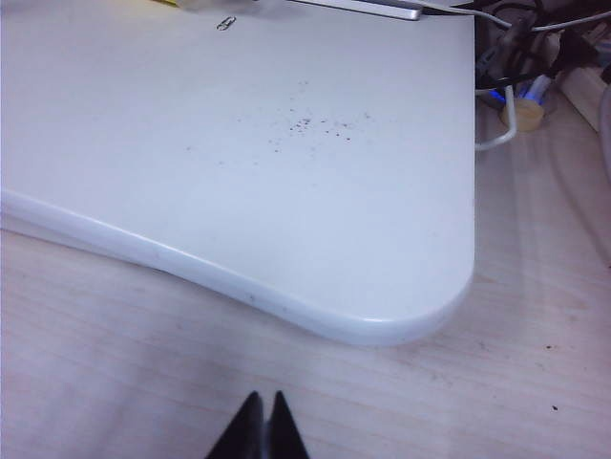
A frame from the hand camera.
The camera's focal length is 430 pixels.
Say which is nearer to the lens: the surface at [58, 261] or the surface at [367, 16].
The surface at [58, 261].
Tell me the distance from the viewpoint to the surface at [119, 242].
0.185 meters.
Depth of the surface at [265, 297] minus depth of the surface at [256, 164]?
-0.052 meters.
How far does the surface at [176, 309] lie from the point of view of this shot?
0.226 meters.
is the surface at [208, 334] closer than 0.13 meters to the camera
No.
